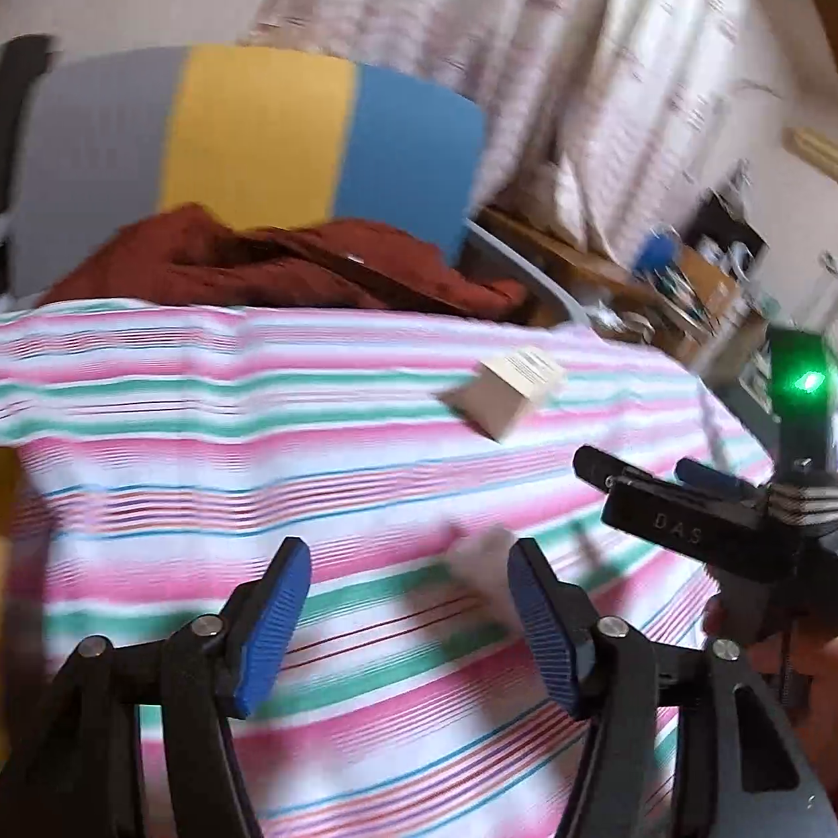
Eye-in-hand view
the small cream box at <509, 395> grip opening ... 5cm.
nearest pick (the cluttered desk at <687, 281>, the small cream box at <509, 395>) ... The small cream box.
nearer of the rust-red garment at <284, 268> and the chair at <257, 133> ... The rust-red garment.
